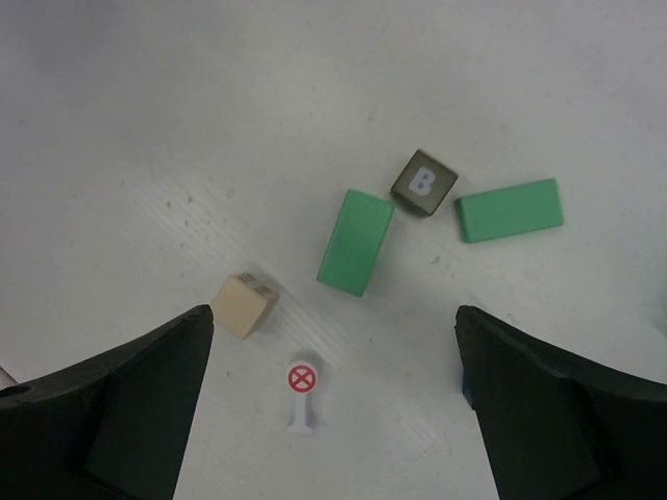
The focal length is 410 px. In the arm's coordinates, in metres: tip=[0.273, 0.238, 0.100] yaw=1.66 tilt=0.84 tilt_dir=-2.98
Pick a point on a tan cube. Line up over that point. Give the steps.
Tan cube: pixel (246, 304)
Spot straight below the gripper: (352, 280)
Gap right in the image ≈ -0.064 m
Gap up in the image ≈ -0.015 m
Image right, in the arm's axes = (cos(yaw), sin(yaw)) = (cos(1.66), sin(1.66)) = (-0.089, 0.996)
Image up, in the arm's axes = (-sin(yaw), cos(yaw)) = (-0.996, -0.089)
Move = gap right × image right + gap up × image up = -0.064 × (-0.089, 0.996) + (-0.015) × (-0.996, -0.089) = (0.021, -0.062) m
Target = tip + move = (0.273, 0.238) + (0.021, -0.062) = (0.294, 0.176) m
Distance to move = √(0.021² + (-0.062)²) = 0.065 m
Lined up already (within 0.02 m)? 0.065 ≥ 0.02, so no
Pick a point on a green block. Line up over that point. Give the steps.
Green block: pixel (355, 242)
Spot straight below the gripper: (352, 280)
Gap right in the image ≈ 0.002 m
Gap up in the image ≈ 0.023 m
Image right, in the arm's axes = (cos(yaw), sin(yaw)) = (cos(1.66), sin(1.66)) = (-0.089, 0.996)
Image up, in the arm's axes = (-sin(yaw), cos(yaw)) = (-0.996, -0.089)
Move = gap right × image right + gap up × image up = 0.002 × (-0.089, 0.996) + 0.023 × (-0.996, -0.089) = (-0.023, 0.000) m
Target = tip + move = (0.273, 0.238) + (-0.023, 0.000) = (0.250, 0.238) m
Distance to move = √((-0.023)² + 0.000²) = 0.023 m
Lined up already (within 0.02 m)? 0.023 ≥ 0.02, so no
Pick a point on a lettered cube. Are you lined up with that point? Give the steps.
Lettered cube: pixel (424, 181)
Spot straight below the gripper: (352, 280)
Gap right in the image ≈ 0.042 m
Gap up in the image ≈ 0.057 m
Image right, in the arm's axes = (cos(yaw), sin(yaw)) = (cos(1.66), sin(1.66)) = (-0.089, 0.996)
Image up, in the arm's axes = (-sin(yaw), cos(yaw)) = (-0.996, -0.089)
Move = gap right × image right + gap up × image up = 0.042 × (-0.089, 0.996) + 0.057 × (-0.996, -0.089) = (-0.061, 0.037) m
Target = tip + move = (0.273, 0.238) + (-0.061, 0.037) = (0.212, 0.275) m
Distance to move = √((-0.061)² + 0.037²) = 0.071 m
Lined up (within 0.02 m)? 0.071 ≥ 0.02, so no
